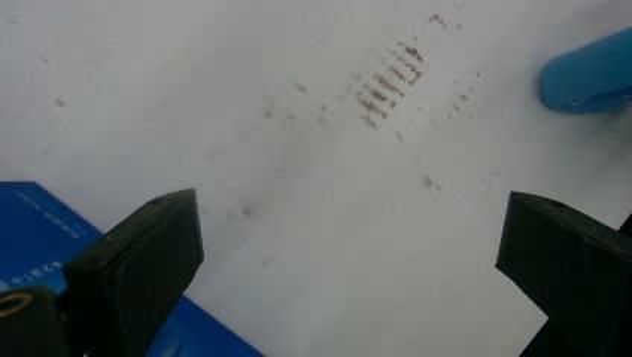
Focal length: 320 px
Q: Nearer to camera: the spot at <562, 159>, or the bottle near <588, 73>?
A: the bottle near <588, 73>
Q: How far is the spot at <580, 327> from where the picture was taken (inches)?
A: approximately 3 in
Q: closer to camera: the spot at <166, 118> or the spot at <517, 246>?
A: the spot at <517, 246>
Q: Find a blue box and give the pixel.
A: <45, 223>
